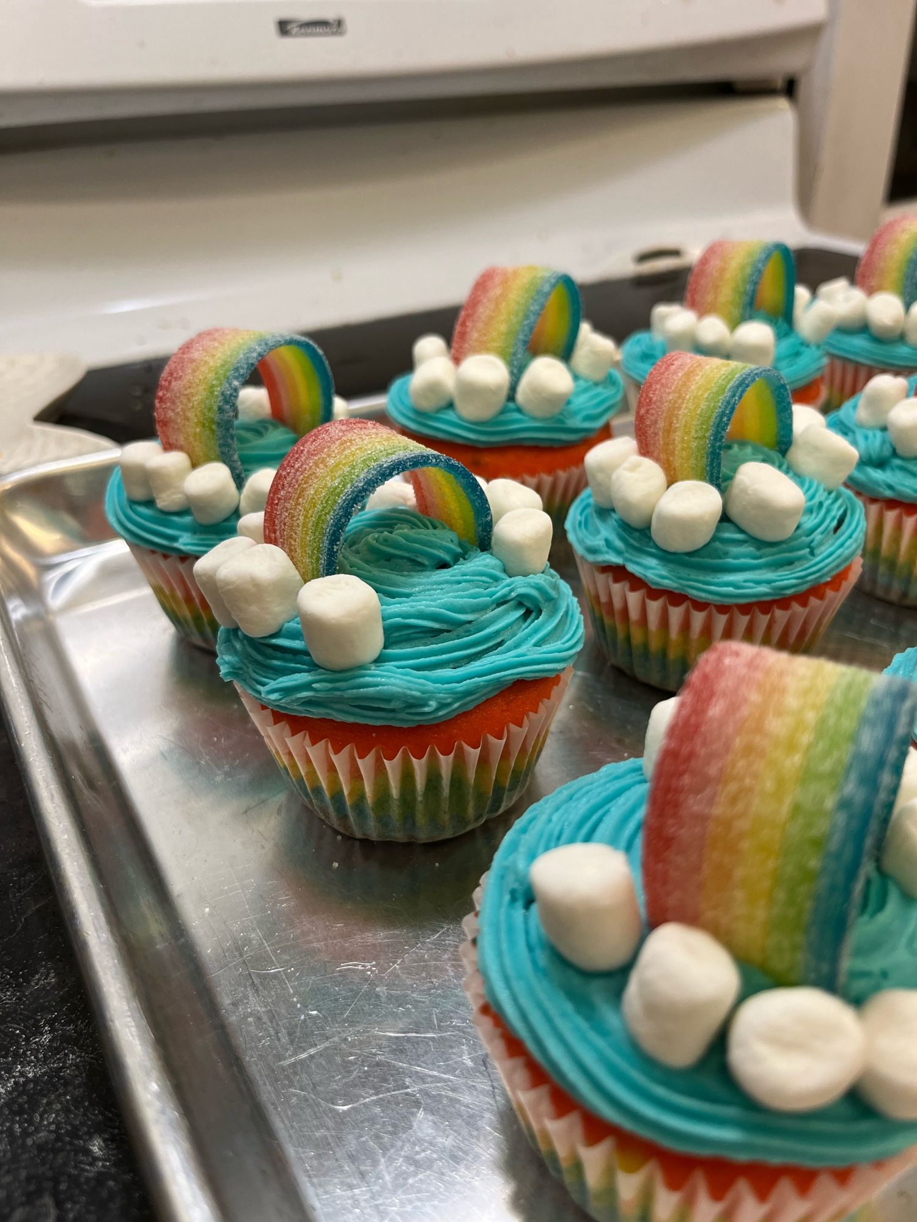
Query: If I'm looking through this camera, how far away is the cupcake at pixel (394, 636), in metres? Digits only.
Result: 0.283
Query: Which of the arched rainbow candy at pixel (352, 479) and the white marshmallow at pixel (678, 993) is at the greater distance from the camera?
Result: arched rainbow candy
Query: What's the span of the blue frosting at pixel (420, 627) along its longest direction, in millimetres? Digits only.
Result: 71
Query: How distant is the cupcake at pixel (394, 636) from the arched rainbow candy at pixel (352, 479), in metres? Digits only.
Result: 0.032
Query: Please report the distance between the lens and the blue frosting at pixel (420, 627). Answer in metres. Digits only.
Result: 0.284
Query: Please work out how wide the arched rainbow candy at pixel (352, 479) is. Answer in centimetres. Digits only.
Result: 4.1
